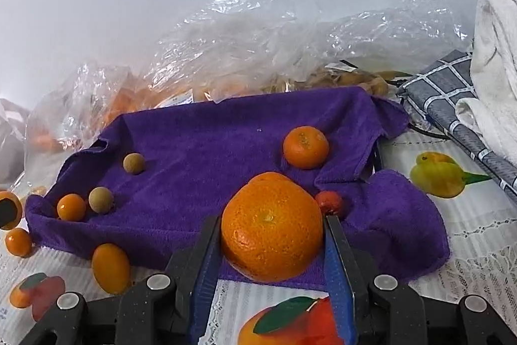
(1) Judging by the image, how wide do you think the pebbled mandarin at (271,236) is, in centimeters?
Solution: 3.8 cm
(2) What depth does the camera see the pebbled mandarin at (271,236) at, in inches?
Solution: 4.0 in
